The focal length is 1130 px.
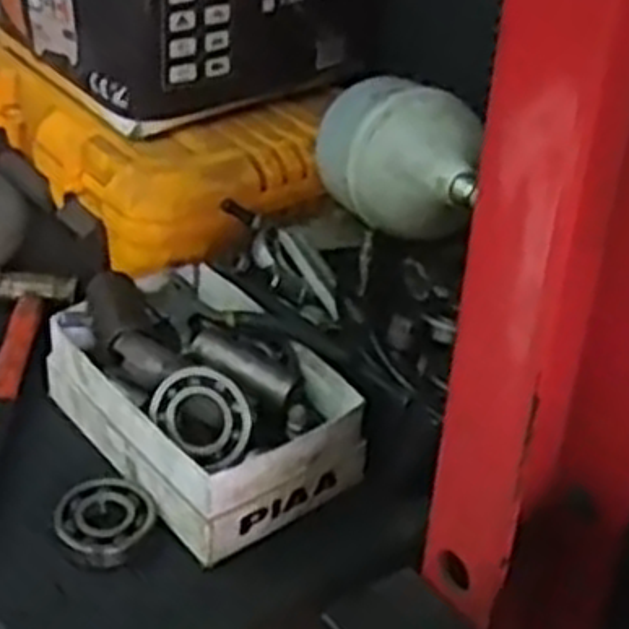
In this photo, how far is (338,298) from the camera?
0.882 m

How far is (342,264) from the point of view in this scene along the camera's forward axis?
0.930m

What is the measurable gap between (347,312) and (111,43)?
30.3 centimetres

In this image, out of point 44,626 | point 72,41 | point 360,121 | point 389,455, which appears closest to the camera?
point 44,626

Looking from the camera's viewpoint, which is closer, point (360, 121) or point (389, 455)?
point (389, 455)

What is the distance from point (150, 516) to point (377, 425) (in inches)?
6.59

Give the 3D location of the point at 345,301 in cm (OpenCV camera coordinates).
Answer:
(2.4, -1.0, 87.5)

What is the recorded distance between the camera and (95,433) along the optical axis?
81.0cm

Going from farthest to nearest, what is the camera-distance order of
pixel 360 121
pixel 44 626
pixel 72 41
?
pixel 72 41 > pixel 360 121 > pixel 44 626

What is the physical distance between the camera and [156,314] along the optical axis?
2.788ft

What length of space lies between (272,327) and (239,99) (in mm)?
271

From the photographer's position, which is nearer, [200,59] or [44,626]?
[44,626]

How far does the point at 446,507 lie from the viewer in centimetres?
53.3

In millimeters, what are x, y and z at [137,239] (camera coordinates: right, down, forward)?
(-144, -61, 912)

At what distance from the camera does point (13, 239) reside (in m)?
0.990

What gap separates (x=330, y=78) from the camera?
41.42 inches

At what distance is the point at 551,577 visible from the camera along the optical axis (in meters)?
0.633

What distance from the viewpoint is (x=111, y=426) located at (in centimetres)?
79.3

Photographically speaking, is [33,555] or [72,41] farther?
[72,41]

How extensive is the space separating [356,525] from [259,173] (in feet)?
1.036

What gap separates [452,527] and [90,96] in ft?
1.956

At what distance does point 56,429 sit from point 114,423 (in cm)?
7.3

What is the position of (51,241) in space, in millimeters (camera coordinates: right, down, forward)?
(-251, -70, 1072)
